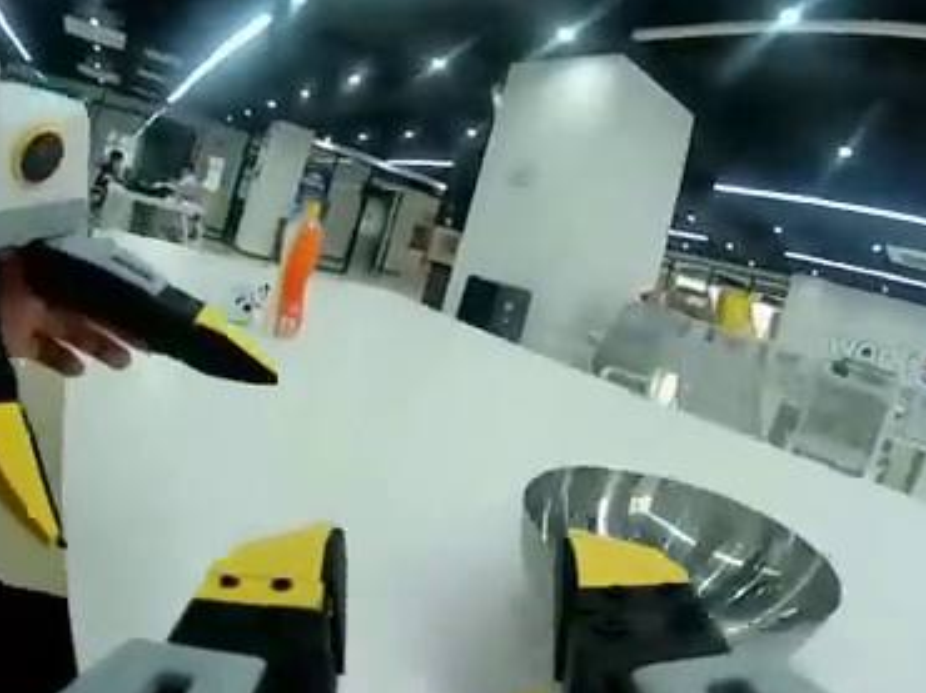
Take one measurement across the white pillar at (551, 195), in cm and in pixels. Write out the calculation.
True size: about 144.2 cm
Edges: (481, 175), (666, 229)
Size in the image = sqrt((666 - 481)^2 + (229 - 175)^2) = 193 px
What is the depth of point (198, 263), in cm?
136.7
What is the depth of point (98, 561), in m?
0.212
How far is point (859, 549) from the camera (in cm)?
45.1
